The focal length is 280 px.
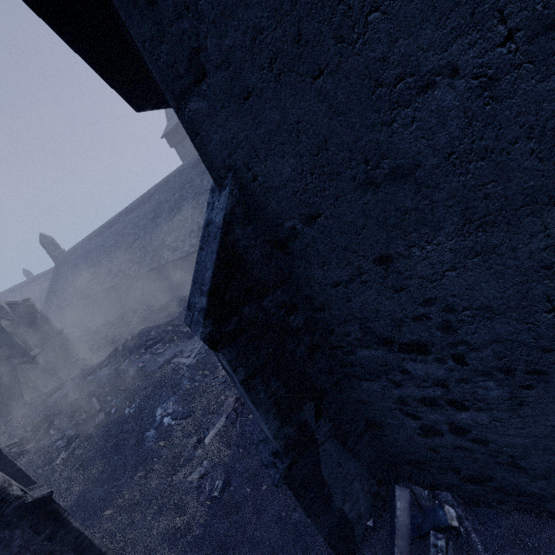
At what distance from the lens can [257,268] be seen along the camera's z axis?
8.77ft

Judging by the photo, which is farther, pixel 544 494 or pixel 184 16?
pixel 544 494

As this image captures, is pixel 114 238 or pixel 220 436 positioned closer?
pixel 220 436

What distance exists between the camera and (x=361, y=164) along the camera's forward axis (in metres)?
2.06

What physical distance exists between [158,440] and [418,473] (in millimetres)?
6827

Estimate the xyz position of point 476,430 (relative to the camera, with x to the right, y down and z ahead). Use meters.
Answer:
(2.10, 1.62, 2.93)

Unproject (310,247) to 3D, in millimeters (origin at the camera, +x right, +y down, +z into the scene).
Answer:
(316, -283, 2623)

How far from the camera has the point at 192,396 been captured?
8695 mm

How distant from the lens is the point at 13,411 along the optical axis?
52.9 feet

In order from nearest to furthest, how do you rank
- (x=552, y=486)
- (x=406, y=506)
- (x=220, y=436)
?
(x=552, y=486)
(x=406, y=506)
(x=220, y=436)

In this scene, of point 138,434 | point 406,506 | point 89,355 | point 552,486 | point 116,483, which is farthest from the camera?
point 89,355

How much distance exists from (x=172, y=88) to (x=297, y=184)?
1355mm

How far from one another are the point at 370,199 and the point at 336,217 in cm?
31

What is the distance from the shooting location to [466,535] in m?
3.37

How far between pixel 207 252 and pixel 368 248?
4.87 ft

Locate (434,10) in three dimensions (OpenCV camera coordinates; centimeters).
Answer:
(85, -145, 150)

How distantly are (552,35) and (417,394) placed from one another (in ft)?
9.74

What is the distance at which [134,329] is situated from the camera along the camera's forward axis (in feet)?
58.7

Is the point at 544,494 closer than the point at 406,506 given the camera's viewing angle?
Yes

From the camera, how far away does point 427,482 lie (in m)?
3.79

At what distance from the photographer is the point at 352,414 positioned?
3480 millimetres

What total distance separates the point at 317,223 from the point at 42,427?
51.7ft

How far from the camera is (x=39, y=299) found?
160 feet
